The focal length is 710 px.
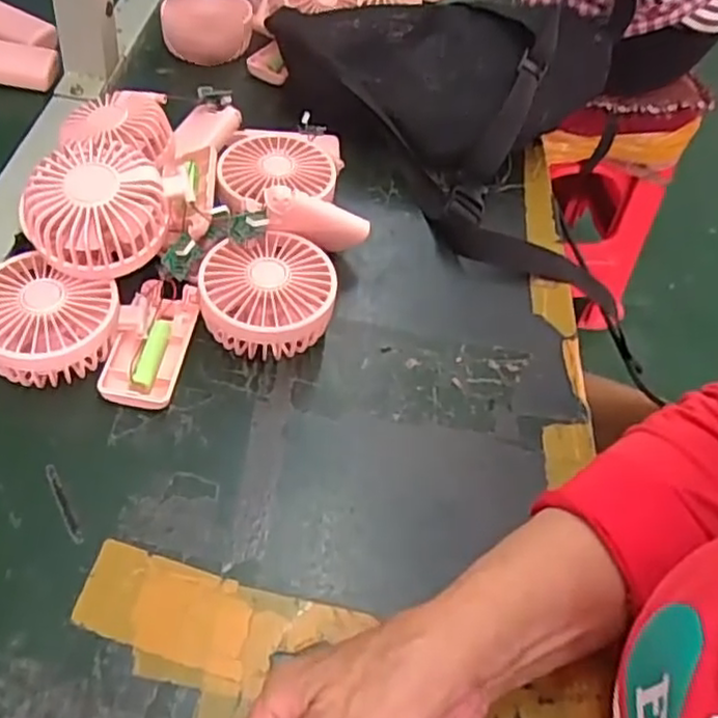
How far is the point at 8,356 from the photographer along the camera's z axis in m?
0.384

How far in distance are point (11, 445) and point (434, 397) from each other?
0.842ft

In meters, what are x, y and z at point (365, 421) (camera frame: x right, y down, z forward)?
(0.003, 0.038, 0.445)

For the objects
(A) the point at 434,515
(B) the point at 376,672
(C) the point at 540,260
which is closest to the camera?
(B) the point at 376,672

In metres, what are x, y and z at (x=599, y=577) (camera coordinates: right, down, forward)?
(0.102, 0.093, 0.333)

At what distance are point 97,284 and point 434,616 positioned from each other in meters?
0.270

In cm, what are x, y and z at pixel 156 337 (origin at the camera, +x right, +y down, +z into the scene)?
(-12.9, -1.4, 43.8)

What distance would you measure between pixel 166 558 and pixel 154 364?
0.117 m

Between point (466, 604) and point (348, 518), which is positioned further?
point (348, 518)

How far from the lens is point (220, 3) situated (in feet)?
2.063

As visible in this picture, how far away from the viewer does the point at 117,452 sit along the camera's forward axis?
405mm

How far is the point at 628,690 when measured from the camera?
289 millimetres

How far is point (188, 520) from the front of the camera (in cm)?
38.9

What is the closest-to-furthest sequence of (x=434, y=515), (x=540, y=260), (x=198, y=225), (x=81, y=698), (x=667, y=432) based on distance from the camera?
(x=81, y=698) < (x=667, y=432) < (x=434, y=515) < (x=198, y=225) < (x=540, y=260)

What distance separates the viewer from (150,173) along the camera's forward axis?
41.8 cm

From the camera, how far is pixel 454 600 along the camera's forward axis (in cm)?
30.7

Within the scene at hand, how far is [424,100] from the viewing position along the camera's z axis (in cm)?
57.2

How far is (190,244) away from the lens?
1.467 ft

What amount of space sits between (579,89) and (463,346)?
25.6 centimetres

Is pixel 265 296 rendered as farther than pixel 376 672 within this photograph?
Yes

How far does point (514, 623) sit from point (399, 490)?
0.398ft

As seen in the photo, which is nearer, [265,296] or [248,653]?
[248,653]

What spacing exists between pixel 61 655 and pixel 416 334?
283 millimetres
